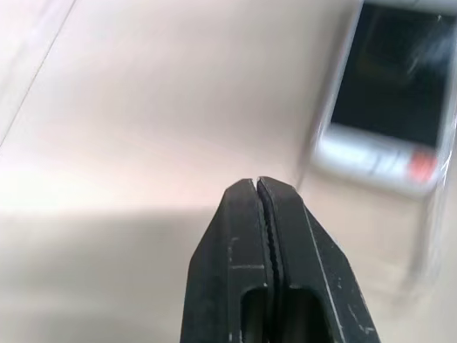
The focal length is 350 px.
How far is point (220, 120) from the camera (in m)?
0.175
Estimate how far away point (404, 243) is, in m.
0.138
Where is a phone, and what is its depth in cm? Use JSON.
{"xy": [385, 132], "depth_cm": 15.8}
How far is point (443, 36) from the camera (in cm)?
17.6
